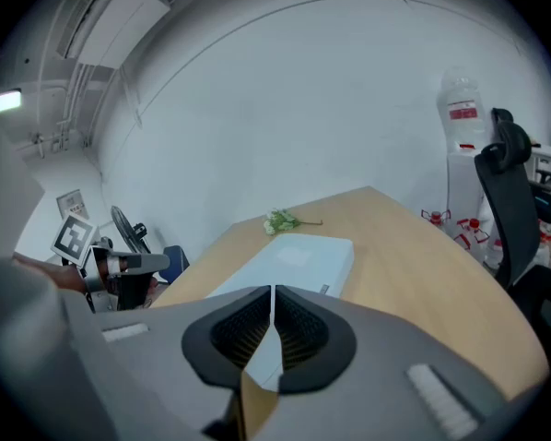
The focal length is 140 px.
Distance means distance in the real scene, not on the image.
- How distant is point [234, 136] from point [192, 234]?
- ~983 millimeters
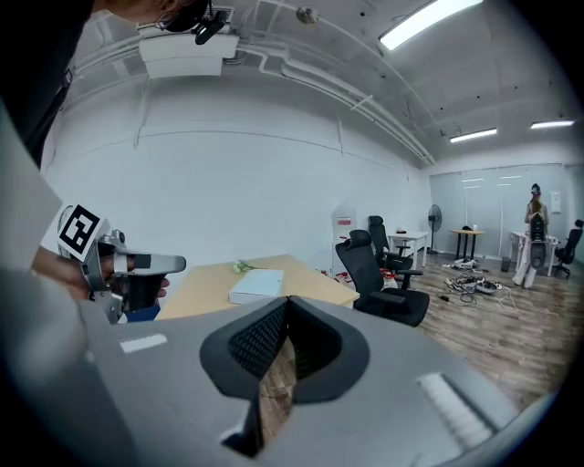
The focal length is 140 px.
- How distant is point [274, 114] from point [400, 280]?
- ~2729 millimeters
